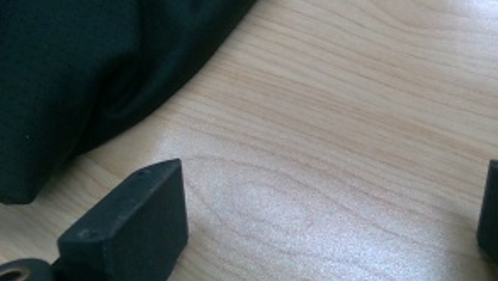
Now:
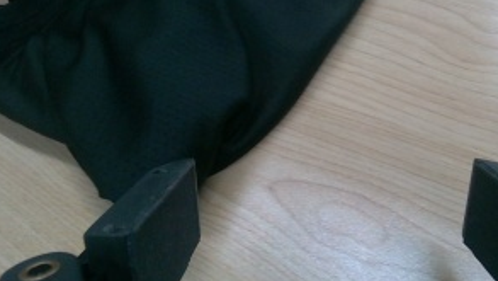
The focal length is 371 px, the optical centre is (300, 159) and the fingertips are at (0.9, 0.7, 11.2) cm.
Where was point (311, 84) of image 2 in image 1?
[230, 45]
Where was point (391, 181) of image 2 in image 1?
[320, 157]
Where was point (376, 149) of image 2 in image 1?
[304, 120]
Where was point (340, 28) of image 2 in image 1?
out of view
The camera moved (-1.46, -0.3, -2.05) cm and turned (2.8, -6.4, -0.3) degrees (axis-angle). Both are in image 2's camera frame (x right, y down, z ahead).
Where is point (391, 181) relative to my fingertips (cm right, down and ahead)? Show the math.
In image 1: (320, 157)
Lens distortion: small
Without the rotation = (320, 157) rotated by (-2.8, 6.4, 0.3) degrees = (362, 175)
Parallax in x = 362 - 391 = -29 px
Pixels from centre = 362 - 300 = 62 px
Depth = (focal length · move right - pixels from centre · move ahead) / parallax = (371 · (-1.46) - 62 · (-2.05)) / (-29) = (-541.66 - (-127.1)) / (-29) = -414.56 / (-29) = 14.3 cm
Right of the camera = (x - centre x) · depth / focal length = (391 - 300) · 14.3 / 371 = 3.5 cm
Down from the camera = (y - centre y) · depth / focal length = (181 - 159) · 14.3 / 371 = 0.8 cm
Offset = (right, down, depth) - fingertips = (3.5, 0.8, 14.3) - (0.9, 0.7, 11.2) = (2.6, 0.1, 3.1) cm
Between the fingers? no
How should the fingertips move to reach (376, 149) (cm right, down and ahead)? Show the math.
In image 1: (304, 120)
Lens distortion: small
Without the rotation = (304, 120) rotated by (-2.8, 6.4, 0.3) degrees = (346, 138)
Parallax in x = 346 - 376 = -30 px
Pixels from centre = 346 - 300 = 46 px
Depth = (focal length · move right - pixels from centre · move ahead) / parallax = (371 · (-1.46) - 46 · (-2.05)) / (-30) = (-541.66 - (-94.3)) / (-30) = -447.36 / (-30) = 14.9 cm
Right of the camera = (x - centre x) · depth / focal length = (376 - 300) · 14.9 / 371 = 3.1 cm
Down from the camera = (y - centre y) · depth / focal length = (149 - 159) · 14.9 / 371 = -0.4 cm
Offset = (right, down, depth) - fingertips = (3.1, -0.4, 14.9) - (0.9, 0.7, 11.2) = (2.2, -1.1, 3.7) cm
Between the fingers? no
